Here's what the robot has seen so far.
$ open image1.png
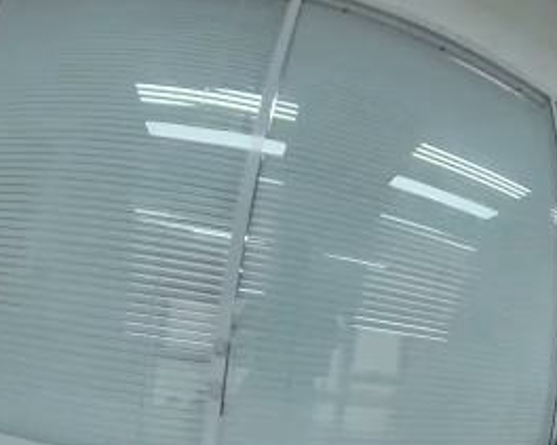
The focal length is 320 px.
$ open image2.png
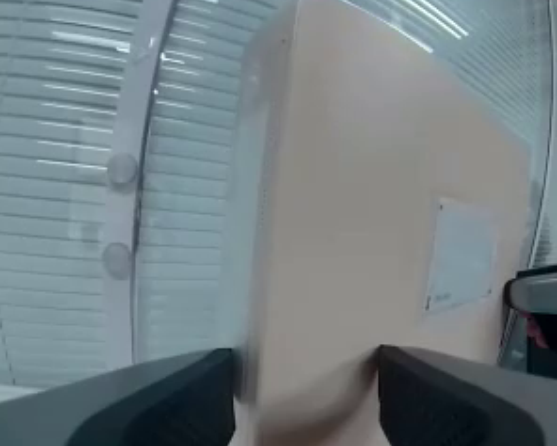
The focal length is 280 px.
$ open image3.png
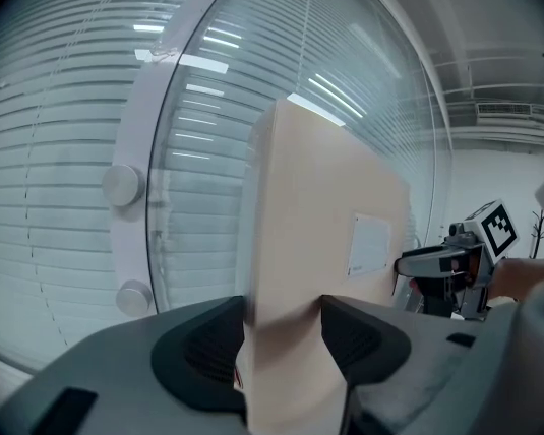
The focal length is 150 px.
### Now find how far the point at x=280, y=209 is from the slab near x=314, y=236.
29 millimeters

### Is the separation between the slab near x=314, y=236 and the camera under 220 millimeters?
yes

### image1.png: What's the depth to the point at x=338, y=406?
655 millimeters

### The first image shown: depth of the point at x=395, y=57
1080 millimeters

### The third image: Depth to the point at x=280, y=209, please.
83 millimeters

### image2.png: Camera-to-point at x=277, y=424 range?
88 millimeters

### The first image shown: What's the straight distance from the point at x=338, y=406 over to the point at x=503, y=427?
557 millimeters

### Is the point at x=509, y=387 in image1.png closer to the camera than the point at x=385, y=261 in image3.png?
no

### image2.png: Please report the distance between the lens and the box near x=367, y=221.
92 millimeters

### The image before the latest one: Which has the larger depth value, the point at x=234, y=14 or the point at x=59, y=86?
the point at x=234, y=14

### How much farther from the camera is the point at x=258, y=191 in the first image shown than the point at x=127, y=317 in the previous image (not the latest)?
500 millimeters

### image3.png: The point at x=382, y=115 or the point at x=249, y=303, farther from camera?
the point at x=382, y=115

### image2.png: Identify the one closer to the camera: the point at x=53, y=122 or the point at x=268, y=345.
the point at x=268, y=345

